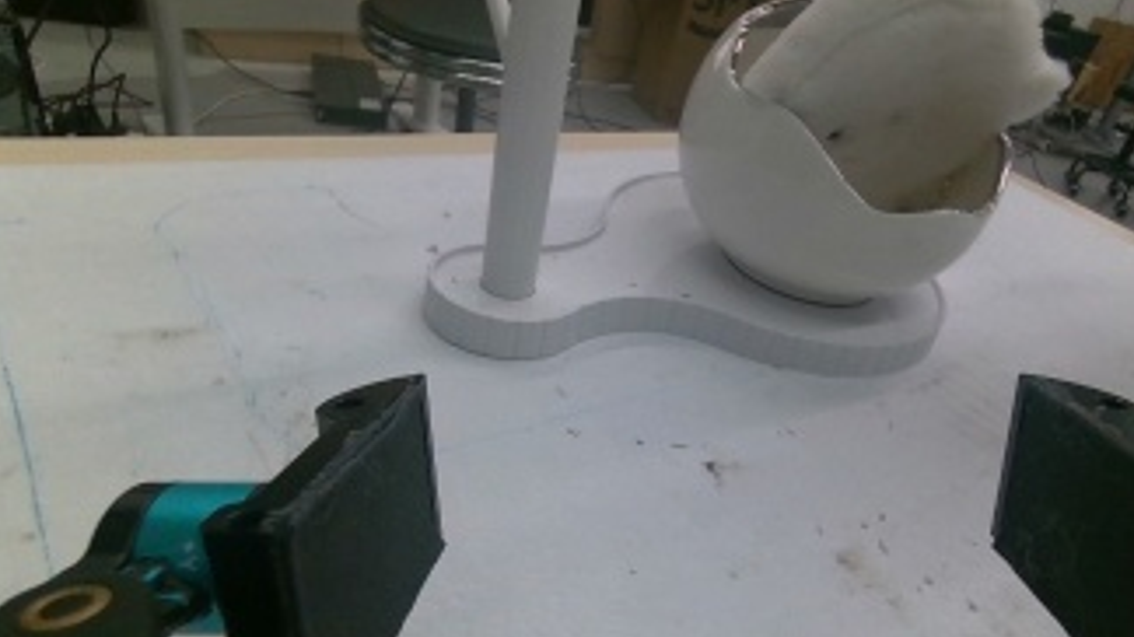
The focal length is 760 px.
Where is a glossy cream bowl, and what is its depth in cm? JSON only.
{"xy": [824, 246], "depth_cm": 29.1}
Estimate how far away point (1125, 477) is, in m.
0.081
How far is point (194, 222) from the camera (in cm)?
29.3
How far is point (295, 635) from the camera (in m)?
0.069
